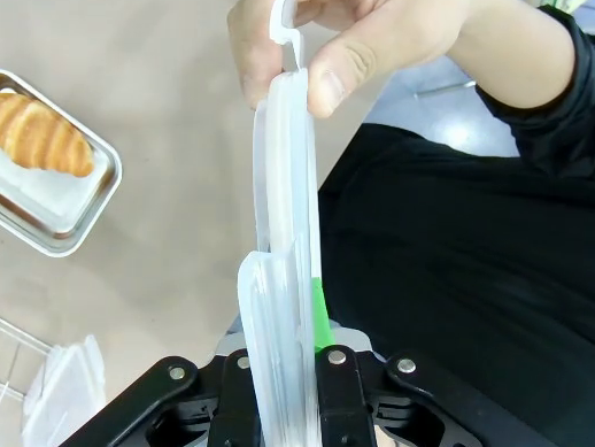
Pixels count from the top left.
Prompt: what depth is the table at (x=129, y=66) at
[A] 72.2 centimeters [B] 127.4 centimeters [C] 224.8 centimeters [D] 41.0 centimeters
Response: D

Prompt: what depth is the spot at pixel (x=86, y=190) at
[A] 42.0 centimeters [B] 9.2 centimeters [C] 19.6 centimeters [D] 89.7 centimeters
Response: A

Prompt: what depth is the spot at pixel (x=49, y=260) at
[A] 26.6 centimeters [B] 10.8 centimeters [C] 41.8 centimeters [D] 16.9 centimeters
Response: C

Prompt: what depth is the spot at pixel (x=435, y=309) at
[A] 29.9 centimeters [B] 19.9 centimeters [C] 45.0 centimeters
Response: C

Prompt: what depth is the spot at pixel (x=426, y=109) at
[A] 169.4 centimeters [B] 89.3 centimeters
Response: A

Prompt: what depth is the spot at pixel (x=75, y=329) at
[A] 73.1 centimeters [B] 44.8 centimeters
Response: B

